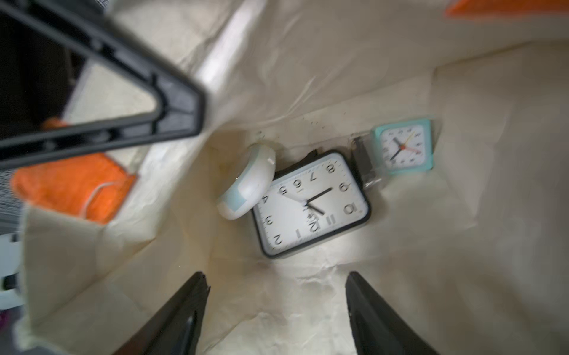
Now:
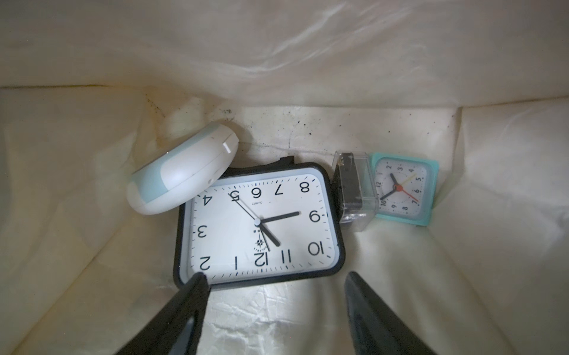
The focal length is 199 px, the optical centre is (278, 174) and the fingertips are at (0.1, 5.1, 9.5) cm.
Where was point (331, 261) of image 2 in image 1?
[363, 213]
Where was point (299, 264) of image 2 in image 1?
[341, 222]
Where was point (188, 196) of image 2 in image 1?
[257, 200]
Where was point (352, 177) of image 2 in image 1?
[364, 156]
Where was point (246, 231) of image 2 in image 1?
[298, 211]
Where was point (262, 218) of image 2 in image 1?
[306, 199]
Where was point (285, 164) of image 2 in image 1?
[312, 157]
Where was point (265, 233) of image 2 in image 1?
[312, 208]
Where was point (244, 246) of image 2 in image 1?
[300, 221]
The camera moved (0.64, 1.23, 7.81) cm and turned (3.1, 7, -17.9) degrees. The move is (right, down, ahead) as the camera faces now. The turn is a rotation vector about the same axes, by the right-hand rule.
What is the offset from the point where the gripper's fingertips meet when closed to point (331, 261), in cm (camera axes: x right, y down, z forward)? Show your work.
Match in image 1: (363, 213)
Lens distortion: small, but non-square pixels can throw off triangulation
Depth ≈ 17.2 cm
Right of the camera ≈ 4.6 cm
Down from the camera ≈ 7.0 cm
Offset = (right, down, depth) - fingertips = (4.6, 7.0, 17.2) - (0.1, 5.1, 9.5) = (4.5, 1.9, 7.7) cm
Would closing now pinch that exact spot? no
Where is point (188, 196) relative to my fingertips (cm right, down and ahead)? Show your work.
Match in image 1: (257, 200)
Lens distortion: small
With the camera's turn undone = (257, 200) rotated by (-3.1, -7, 17.9) degrees = (223, 200)
Shift in x = 223 - 188 = 35 px
Pixels from centre = 223 - 278 = -55 px
Depth = (focal length · move right - pixels from centre · move ahead) / shift = (199 · 0.64 - (-55) · 7.81) / 35 = (127.36 - (-429.55)) / 35 = 556.91 / 35 = 15.9 cm
Right of the camera = (x - centre x) · depth / focal length = (188 - 278) · 15.9 / 199 = -7.2 cm
Down from the camera = (y - centre y) · depth / focal length = (196 - 174) · 15.9 / 199 = 1.8 cm
Offset = (right, down, depth) - fingertips = (-7.2, 1.8, 15.9) - (0.1, 5.1, 9.5) = (-7.3, -3.3, 6.4) cm
Would closing now pinch that exact spot? no
